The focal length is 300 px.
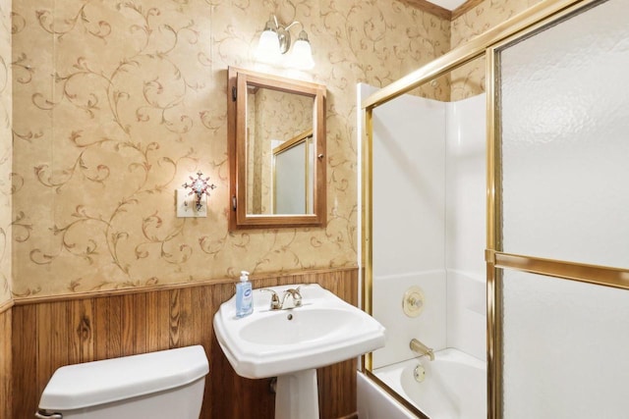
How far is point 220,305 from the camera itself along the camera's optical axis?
4.28ft

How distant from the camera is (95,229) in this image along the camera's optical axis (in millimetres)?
1131

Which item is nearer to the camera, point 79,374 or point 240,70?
point 79,374

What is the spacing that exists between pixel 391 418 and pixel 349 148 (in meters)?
1.31

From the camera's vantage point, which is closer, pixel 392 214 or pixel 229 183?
pixel 229 183

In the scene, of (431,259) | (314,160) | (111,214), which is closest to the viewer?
(111,214)

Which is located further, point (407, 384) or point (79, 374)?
point (407, 384)

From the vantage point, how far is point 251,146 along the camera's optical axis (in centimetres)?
137

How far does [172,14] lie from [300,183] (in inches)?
34.6

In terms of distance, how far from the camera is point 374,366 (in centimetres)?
166

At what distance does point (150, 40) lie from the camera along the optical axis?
3.96 ft

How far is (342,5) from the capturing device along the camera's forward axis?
1621 mm

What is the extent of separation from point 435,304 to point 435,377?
40 centimetres

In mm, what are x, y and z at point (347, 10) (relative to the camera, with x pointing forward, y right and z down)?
(1638, 177, -1072)

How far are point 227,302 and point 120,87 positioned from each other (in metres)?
0.95

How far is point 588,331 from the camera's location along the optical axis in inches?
39.8

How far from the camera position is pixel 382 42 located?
5.76 ft

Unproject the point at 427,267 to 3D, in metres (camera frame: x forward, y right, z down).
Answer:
(1.86, 0.69, 0.35)

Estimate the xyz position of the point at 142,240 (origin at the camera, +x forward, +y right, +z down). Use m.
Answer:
(1.19, -0.67, 0.12)

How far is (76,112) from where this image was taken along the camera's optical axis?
3.62 ft

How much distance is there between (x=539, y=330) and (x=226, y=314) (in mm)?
1143

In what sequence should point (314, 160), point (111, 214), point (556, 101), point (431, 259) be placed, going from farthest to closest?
point (431, 259), point (314, 160), point (111, 214), point (556, 101)

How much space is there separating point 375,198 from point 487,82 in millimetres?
792
